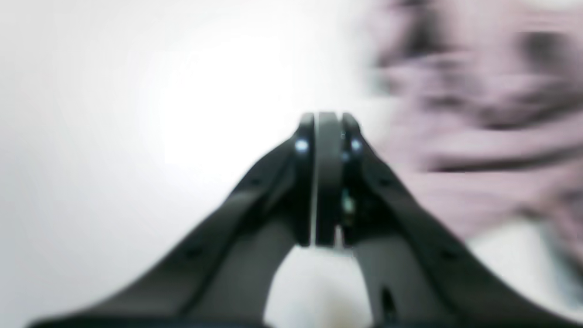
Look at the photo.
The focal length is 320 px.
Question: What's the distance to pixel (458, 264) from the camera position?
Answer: The depth is 5.8 cm.

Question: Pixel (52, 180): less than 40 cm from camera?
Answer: Yes

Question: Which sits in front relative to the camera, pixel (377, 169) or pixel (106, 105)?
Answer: Pixel (377, 169), I think.

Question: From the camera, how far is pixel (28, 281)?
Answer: Pixel (28, 281) sits about 19.4 cm away.

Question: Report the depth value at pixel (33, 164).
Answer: 21.8 cm from the camera.

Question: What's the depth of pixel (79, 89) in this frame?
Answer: Pixel (79, 89) sits about 23.8 cm away.

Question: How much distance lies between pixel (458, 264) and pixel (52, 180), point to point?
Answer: Straight line: 24.0 cm.

